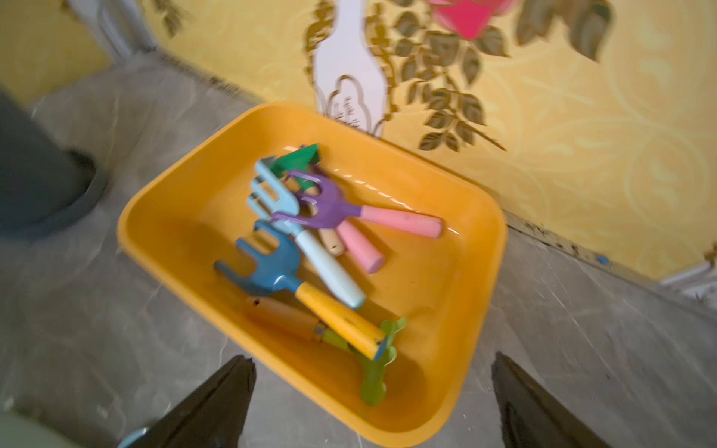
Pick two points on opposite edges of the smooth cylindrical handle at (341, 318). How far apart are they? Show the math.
Actual size ≈ 10.5 cm
Endpoints: (300, 286), (383, 351)
Apparent size = √((383 − 300)² + (351 − 286)²) = 105 px
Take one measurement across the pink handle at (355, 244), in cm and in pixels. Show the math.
Actual size ≈ 7.1 cm
Endpoints: (337, 225), (379, 268)
Apparent size = √((379 − 337)² + (268 − 225)²) = 60 px
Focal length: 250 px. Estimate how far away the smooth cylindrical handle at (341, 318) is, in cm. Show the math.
Depth = focal length × actual size / apparent size = 250 × 10.5 / 105 = 25.0 cm
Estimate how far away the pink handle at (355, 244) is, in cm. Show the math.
Depth = focal length × actual size / apparent size = 250 × 7.1 / 60 = 29.6 cm
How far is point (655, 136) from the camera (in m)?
0.24
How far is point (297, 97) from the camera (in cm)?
45.6
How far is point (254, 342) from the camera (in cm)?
19.2
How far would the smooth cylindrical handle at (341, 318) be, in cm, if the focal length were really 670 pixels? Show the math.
Depth = focal length × actual size / apparent size = 670 × 10.5 / 105 = 67.0 cm
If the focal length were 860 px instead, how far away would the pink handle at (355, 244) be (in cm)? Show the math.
Depth = focal length × actual size / apparent size = 860 × 7.1 / 60 = 101.8 cm
